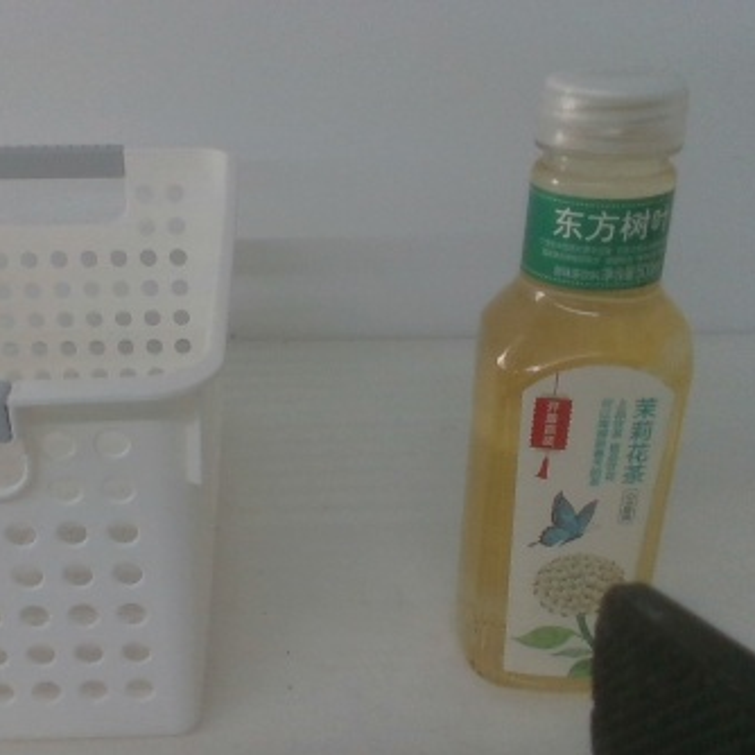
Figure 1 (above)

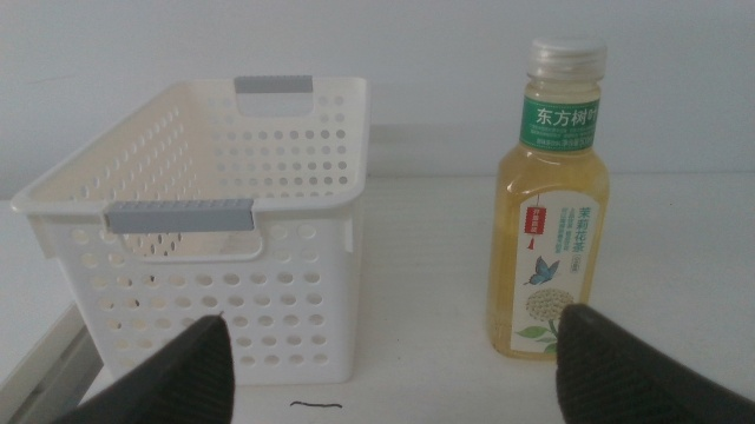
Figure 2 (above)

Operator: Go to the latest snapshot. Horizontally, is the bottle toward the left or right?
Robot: right
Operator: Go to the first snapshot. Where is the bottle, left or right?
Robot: right
